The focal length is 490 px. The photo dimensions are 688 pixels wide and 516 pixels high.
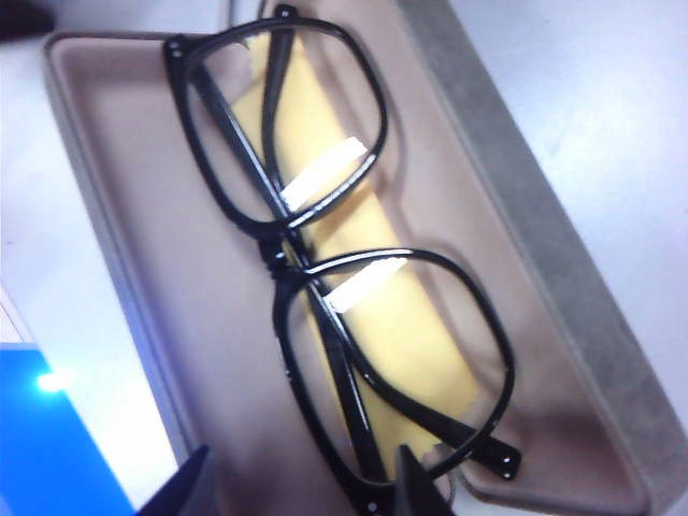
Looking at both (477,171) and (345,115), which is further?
(345,115)

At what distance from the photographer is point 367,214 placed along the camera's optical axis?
138 mm

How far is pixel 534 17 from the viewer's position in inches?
5.75

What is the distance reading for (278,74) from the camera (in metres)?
0.145

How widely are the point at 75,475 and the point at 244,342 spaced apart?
107mm

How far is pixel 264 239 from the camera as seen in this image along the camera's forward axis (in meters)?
0.136

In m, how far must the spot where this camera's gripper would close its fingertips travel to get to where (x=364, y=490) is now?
0.040

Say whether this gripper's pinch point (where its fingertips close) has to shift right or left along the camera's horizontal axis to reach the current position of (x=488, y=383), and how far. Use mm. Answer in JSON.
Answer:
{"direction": "right", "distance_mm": 45}

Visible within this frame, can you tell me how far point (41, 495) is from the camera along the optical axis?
0.189 meters

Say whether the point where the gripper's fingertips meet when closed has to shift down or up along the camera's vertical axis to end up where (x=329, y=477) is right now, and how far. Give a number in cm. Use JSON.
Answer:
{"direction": "down", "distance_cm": 2.2}

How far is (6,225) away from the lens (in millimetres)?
202

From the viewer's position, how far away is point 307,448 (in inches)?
5.20

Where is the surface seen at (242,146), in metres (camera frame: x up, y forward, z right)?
(0.032, 0.143, -0.031)

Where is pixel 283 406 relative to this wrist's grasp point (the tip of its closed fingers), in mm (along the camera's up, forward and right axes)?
(-4, 38, -9)

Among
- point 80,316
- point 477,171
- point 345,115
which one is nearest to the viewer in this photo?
point 477,171

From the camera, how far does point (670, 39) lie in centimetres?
13.6

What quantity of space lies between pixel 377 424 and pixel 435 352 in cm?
2.5

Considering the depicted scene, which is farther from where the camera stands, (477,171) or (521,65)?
(521,65)

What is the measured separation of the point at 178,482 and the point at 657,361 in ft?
0.402

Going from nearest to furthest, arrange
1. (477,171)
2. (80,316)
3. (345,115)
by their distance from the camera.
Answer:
(477,171) < (345,115) < (80,316)

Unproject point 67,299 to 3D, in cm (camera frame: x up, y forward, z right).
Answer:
(-1.7, 19.1, -11.0)

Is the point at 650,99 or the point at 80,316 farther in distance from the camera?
the point at 80,316

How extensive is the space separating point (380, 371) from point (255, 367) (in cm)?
3.4

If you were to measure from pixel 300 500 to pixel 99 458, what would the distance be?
99 millimetres

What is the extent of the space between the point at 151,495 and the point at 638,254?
17.8 centimetres

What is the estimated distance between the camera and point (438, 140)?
4.80 inches

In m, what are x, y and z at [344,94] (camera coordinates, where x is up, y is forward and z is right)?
(0.046, 0.139, -0.002)
